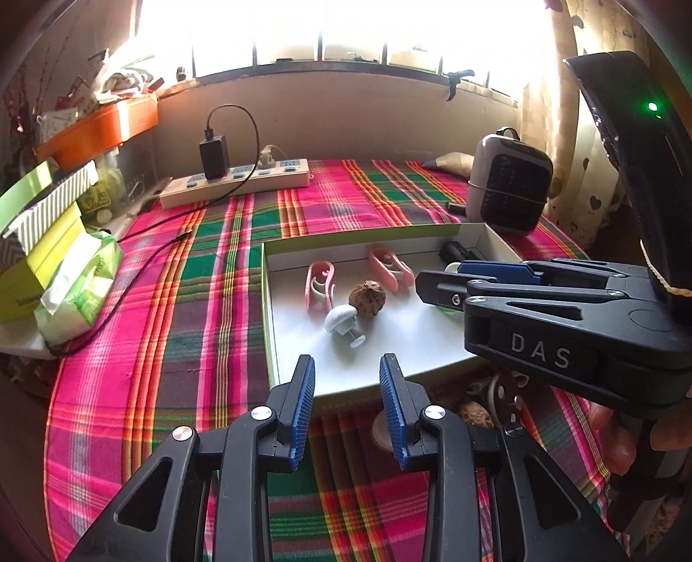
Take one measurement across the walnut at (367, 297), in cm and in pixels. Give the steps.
Actual size ≈ 2.6 cm
Edges: (357, 284), (378, 312)
Size in pixels = √((378 - 357)² + (312 - 284)²) = 35 px
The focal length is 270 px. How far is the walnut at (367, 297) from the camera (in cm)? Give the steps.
Distance = focal length · actual size / size in pixels = 270 · 2.6 / 35 = 20.1 cm
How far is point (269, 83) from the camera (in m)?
0.41
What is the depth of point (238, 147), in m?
0.48
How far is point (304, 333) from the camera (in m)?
0.20
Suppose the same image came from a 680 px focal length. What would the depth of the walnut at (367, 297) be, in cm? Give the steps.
Distance = focal length · actual size / size in pixels = 680 · 2.6 / 35 = 50.5 cm
